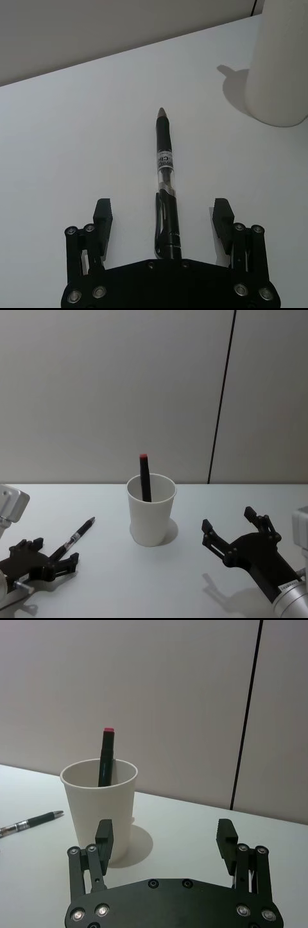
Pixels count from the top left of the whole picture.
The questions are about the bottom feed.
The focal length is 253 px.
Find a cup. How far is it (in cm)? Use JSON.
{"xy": [100, 806], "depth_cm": 25.9}
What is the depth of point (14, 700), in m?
0.523
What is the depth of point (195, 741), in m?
0.416
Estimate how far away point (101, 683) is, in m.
0.438
